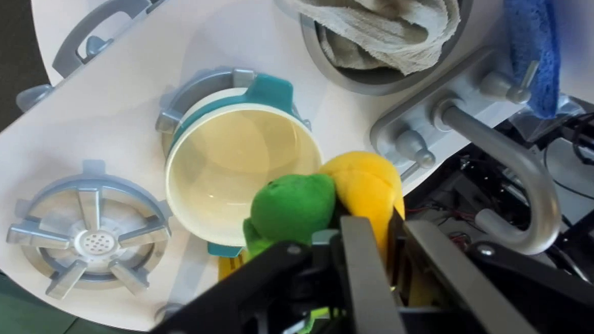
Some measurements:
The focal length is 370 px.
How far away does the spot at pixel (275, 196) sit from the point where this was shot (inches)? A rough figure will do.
Around 6 in.
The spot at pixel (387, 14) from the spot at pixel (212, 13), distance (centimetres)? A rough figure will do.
Around 14 cm.
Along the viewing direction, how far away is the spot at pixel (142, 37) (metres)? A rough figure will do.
Around 0.30 m.
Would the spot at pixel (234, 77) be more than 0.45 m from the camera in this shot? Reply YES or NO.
NO.
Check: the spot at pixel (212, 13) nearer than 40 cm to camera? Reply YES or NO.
YES.
